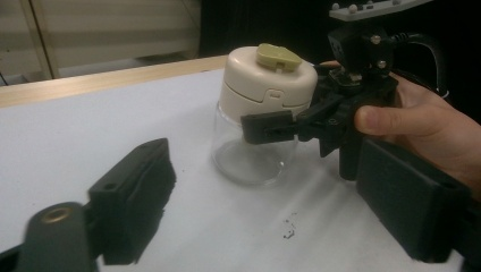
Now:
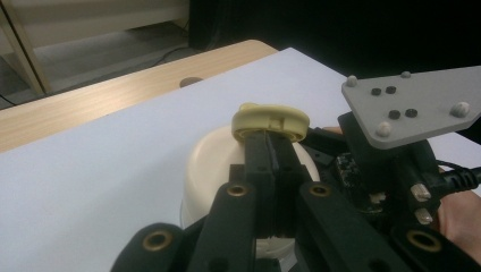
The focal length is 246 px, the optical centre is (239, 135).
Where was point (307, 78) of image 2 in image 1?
hidden
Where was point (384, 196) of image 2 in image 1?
[360, 76]
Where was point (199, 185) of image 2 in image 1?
[238, 62]
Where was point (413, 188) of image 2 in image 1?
[371, 37]
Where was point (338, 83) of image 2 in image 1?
hidden
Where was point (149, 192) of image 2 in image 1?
[181, 129]
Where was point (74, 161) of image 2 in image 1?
[121, 107]
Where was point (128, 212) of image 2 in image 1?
[166, 139]
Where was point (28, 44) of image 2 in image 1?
[54, 65]
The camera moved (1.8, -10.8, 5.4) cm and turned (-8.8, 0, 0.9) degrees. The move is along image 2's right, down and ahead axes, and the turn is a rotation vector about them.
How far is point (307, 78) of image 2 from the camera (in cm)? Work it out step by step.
Same point in image 1: hidden, so can't triangulate
Estimated depth ≈ 45.1 cm
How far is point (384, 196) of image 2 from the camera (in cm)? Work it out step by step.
Same point in image 1: (360, 76)
Lens distortion: small
Corrected for the turn = (360, 76) rotated by (8.8, 0, -0.9) degrees = (365, 32)
Parallax in y = 32 - 196 = -164 px
Pixels from centre = 32 - 135 = -103 px
Depth = (focal length × move down - pixels from centre × move ahead) / parallax = (246 × (-10.8) - (-103) × 5.4) / (-164) = (-2656.8 - (-556.2)) / (-164) = -2100.6 / (-164) = 12.8 cm
